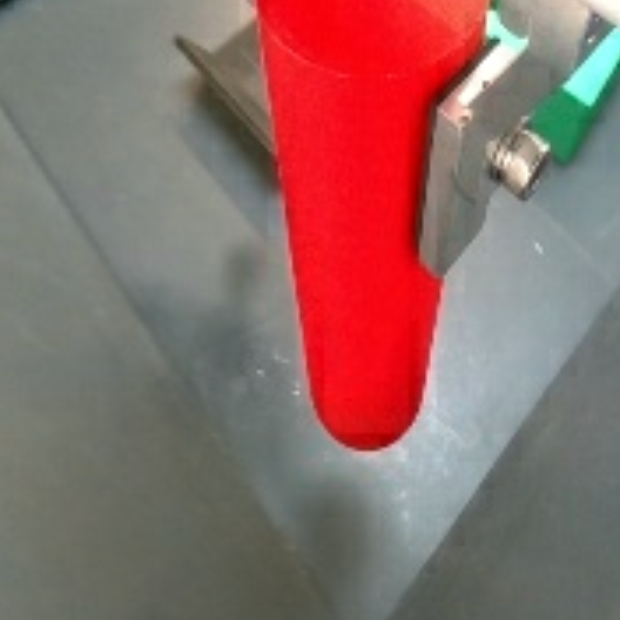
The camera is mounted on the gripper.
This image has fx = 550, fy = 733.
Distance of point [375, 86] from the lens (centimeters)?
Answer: About 10.4 cm.
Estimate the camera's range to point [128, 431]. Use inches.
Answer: About 11.7 in.
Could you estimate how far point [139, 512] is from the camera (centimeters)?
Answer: About 26.9 cm.
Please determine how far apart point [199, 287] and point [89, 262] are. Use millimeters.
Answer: About 71 mm.
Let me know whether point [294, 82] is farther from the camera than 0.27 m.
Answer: No.
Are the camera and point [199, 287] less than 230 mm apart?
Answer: No.
